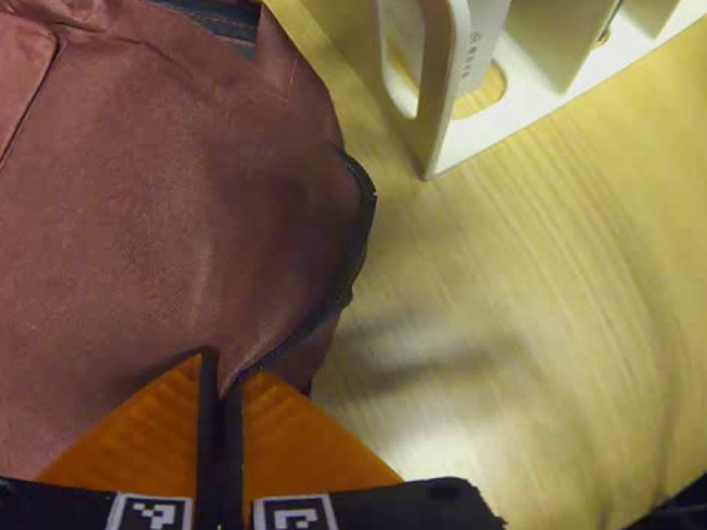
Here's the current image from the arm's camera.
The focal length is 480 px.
Prompt: Determine the additional camera distance of the spot at (523, 440) over the spot at (23, 299).
[A] 37mm
[B] 22mm
[C] 62mm
[D] 104mm
Response: A

Prompt: is the spot at (238, 269) further away than 300mm from cam
[A] Yes
[B] No
Response: B

Prompt: From the camera's point of view, is the spot at (112, 165) more than 80mm away?
[A] No
[B] Yes
Response: B

Prompt: Is the spot at (195, 275) less than 400mm out from the lens?
[A] No
[B] Yes
Response: B

Prompt: Say the depth of the spot at (110, 394).
[A] 264mm
[B] 149mm
Response: B

